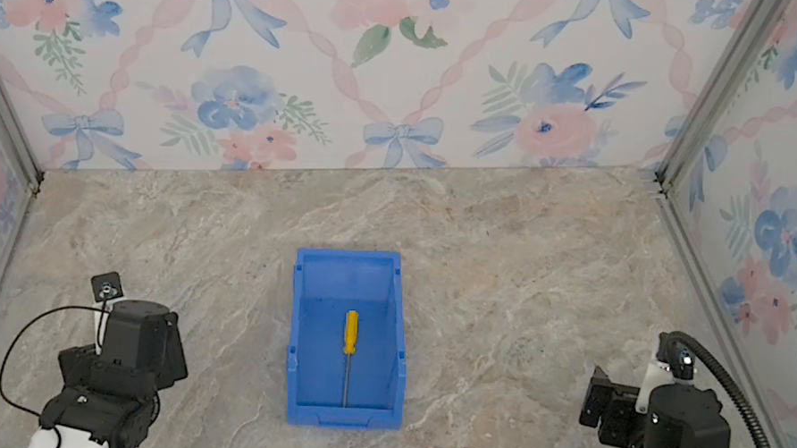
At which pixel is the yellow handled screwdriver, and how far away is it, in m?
(353, 323), 1.010 m
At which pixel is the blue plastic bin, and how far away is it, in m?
(326, 387), 0.952 m
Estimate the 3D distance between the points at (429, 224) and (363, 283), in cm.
17.4
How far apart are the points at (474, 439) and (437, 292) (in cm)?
24.7
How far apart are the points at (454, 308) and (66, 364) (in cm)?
58.2
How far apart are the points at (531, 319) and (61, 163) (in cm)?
88.0
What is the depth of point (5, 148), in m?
1.18
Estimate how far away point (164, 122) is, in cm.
117.3
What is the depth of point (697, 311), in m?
1.05
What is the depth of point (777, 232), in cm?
97.7
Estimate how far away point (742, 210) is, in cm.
105.8
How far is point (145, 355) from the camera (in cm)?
65.8
